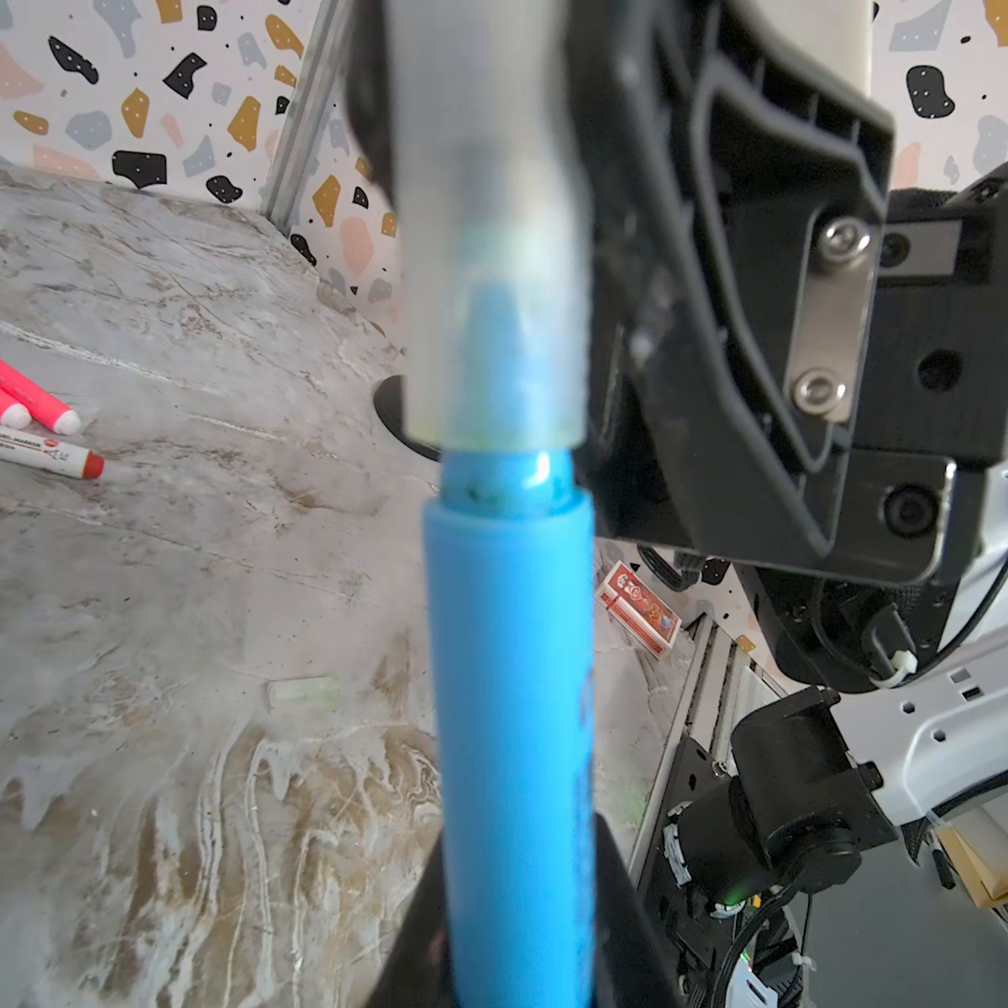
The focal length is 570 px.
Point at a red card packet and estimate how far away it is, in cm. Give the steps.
Pixel: (625, 596)
Edge pixels: (605, 576), (672, 643)
Apparent size = sqrt((672 - 605)**2 + (643 - 576)**2) = 95 px
Real size ~ 9.0 cm
Distance = focal length * real size / apparent size = 570 * 9.0 / 95 = 54.0 cm
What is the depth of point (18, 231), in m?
0.429
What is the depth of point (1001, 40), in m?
0.434
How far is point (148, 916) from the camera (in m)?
0.223
